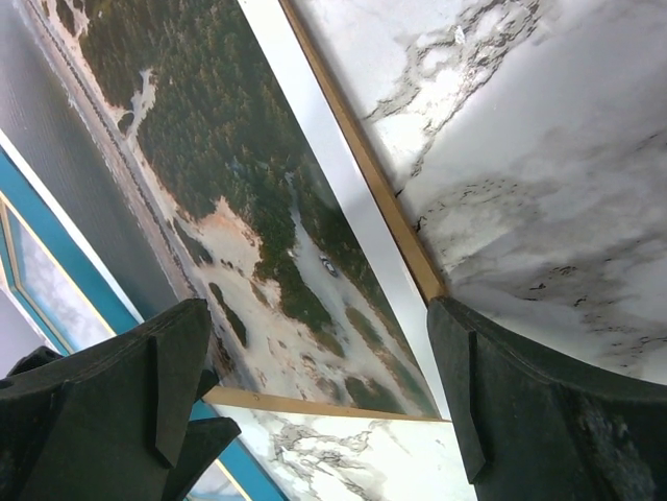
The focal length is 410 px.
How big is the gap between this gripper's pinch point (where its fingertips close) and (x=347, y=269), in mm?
26

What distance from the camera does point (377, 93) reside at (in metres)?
0.128

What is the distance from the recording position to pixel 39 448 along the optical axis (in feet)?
0.209

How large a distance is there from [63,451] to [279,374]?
0.603 feet

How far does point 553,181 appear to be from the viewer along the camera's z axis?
0.362 feet

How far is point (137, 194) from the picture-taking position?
249 mm

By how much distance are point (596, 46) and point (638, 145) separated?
25 millimetres

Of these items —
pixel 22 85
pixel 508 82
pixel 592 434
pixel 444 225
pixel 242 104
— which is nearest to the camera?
pixel 592 434

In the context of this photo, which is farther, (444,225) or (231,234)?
(231,234)

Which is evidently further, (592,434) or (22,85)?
(22,85)

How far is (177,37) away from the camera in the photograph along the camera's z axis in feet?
0.541

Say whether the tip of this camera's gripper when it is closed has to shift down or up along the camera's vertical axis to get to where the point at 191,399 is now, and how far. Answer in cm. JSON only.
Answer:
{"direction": "down", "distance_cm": 2.6}

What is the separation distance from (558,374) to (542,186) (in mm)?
57

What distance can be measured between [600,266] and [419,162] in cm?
6.0

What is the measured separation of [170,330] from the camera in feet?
0.369

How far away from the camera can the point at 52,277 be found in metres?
0.480

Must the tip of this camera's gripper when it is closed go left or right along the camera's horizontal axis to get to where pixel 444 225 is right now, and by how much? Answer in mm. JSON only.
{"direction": "right", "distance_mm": 42}

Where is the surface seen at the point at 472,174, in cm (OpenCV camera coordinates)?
(4.1, -2.3, 12.3)

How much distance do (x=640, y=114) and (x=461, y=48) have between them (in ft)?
0.150

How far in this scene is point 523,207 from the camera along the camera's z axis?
0.388ft

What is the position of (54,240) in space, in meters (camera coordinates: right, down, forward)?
(-0.240, -0.010, 0.344)

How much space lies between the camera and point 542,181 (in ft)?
0.368

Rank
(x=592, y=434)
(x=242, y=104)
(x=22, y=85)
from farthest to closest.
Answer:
1. (x=22, y=85)
2. (x=242, y=104)
3. (x=592, y=434)

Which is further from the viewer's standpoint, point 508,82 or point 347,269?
point 347,269

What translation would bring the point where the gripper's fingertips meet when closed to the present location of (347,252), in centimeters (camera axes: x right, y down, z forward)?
(1.1, -2.0, 1.6)

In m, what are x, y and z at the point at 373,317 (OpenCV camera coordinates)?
(0.016, 0.028, 0.175)

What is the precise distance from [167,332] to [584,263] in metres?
0.118
